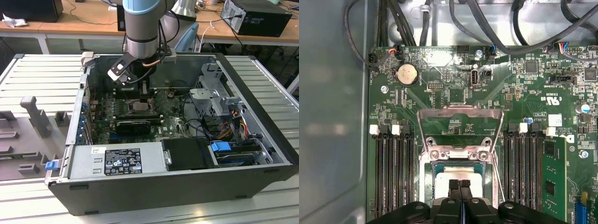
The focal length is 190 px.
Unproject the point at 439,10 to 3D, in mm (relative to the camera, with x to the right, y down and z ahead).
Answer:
(-10, -111, 212)

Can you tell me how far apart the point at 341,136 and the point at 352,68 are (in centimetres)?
6.0

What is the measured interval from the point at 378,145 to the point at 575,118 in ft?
0.63

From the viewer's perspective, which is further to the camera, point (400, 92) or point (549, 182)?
point (400, 92)

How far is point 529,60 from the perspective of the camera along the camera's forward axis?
0.629 ft

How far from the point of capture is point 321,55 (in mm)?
127

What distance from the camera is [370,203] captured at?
0.609ft

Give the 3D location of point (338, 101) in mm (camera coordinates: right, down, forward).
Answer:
(-85, -8, 147)

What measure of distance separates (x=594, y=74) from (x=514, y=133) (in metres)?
0.10

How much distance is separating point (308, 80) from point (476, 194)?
0.511 feet

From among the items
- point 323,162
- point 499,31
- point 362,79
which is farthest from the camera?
point 499,31

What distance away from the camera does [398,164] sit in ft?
0.61

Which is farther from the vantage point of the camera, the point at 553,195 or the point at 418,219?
the point at 553,195

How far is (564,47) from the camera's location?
0.563 ft

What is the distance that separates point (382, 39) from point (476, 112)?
130mm

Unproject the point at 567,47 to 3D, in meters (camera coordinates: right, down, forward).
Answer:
(0.119, -0.064, 0.191)

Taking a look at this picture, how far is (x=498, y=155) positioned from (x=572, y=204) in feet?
0.28

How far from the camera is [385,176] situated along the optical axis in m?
0.19

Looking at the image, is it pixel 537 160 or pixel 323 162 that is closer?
pixel 323 162

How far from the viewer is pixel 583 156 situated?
18.2cm

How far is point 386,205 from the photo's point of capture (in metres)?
0.18

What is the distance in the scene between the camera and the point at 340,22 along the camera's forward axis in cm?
15.0

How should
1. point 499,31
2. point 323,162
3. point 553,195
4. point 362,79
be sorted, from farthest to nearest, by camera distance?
point 499,31
point 362,79
point 553,195
point 323,162
